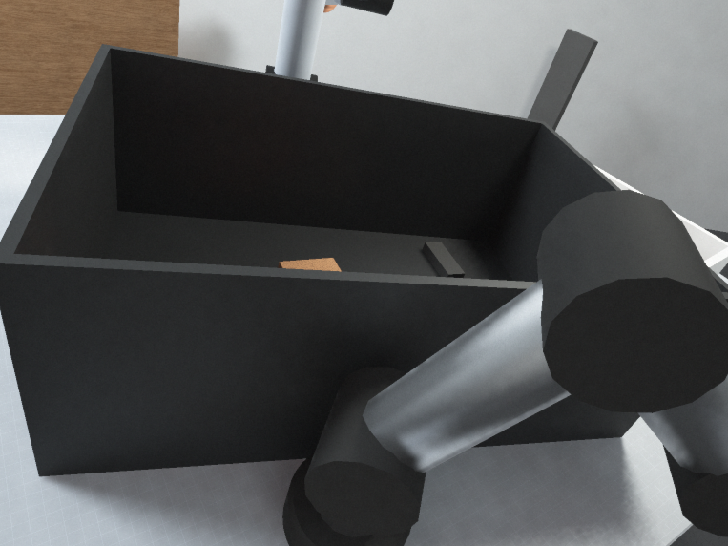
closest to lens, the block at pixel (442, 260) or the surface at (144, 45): The block at pixel (442, 260)
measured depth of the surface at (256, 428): 44.5 cm
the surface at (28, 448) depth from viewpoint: 43.9 cm
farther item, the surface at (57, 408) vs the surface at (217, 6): The surface at (217, 6)
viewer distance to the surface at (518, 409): 29.4 cm
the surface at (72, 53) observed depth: 203.7 cm
